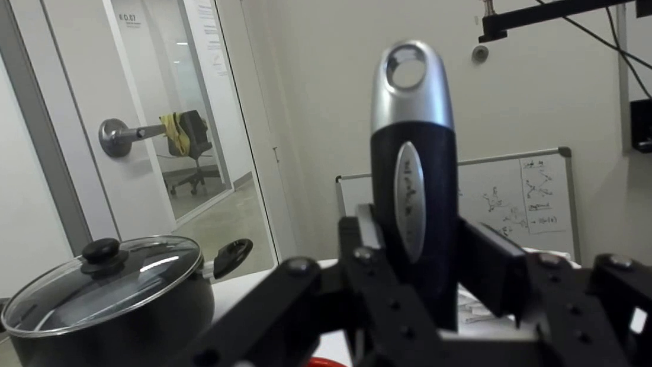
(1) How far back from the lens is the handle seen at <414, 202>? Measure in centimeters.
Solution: Approximately 14 cm
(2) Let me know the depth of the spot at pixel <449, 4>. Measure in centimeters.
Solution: Approximately 165 cm
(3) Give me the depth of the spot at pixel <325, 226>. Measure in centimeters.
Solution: Approximately 214 cm
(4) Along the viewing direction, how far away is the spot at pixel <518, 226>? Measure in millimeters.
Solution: Approximately 1795 mm
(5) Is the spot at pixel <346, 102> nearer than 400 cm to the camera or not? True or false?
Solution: True
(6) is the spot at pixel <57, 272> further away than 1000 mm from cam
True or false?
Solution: False
